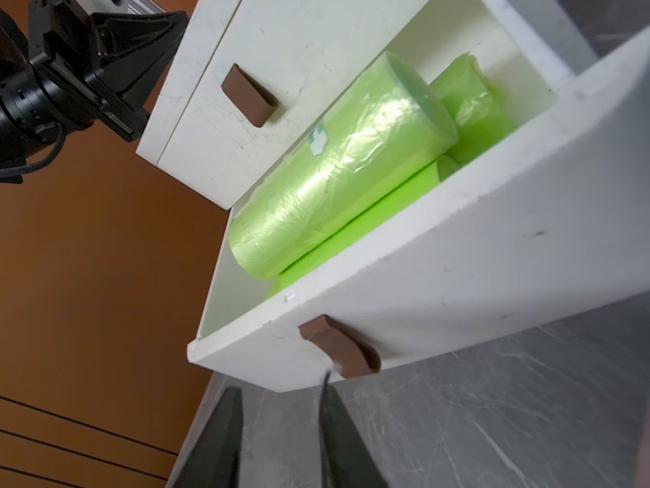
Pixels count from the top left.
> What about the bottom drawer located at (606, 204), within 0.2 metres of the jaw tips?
Yes
